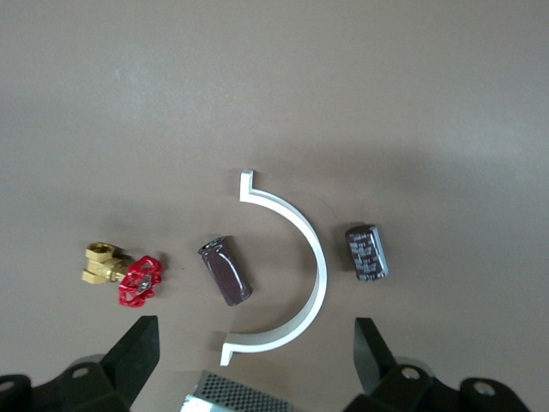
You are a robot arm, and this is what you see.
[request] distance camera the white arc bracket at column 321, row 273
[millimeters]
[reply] 310 millimeters
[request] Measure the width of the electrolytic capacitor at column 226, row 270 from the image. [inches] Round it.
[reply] 1 inch
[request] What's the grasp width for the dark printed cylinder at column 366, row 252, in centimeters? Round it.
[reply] 3 centimeters
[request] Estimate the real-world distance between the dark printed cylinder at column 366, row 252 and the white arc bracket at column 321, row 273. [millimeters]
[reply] 46 millimeters
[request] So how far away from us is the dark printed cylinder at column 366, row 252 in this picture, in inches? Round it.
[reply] 12 inches
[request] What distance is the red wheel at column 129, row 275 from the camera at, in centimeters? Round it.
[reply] 30 centimeters
